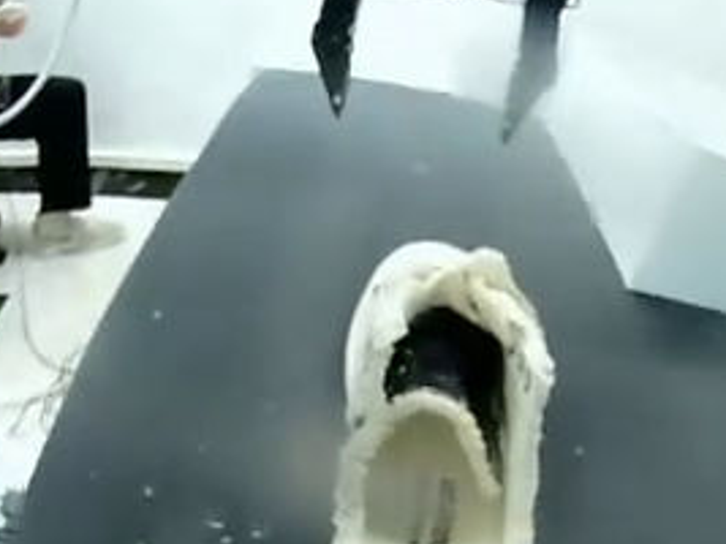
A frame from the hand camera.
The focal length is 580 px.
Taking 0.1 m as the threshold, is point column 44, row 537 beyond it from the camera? Yes
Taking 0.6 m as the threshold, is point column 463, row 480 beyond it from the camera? No
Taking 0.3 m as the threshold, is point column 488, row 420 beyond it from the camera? No
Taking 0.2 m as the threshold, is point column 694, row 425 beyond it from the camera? Yes
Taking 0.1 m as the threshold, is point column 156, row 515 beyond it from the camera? Yes
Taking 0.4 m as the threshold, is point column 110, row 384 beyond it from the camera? No
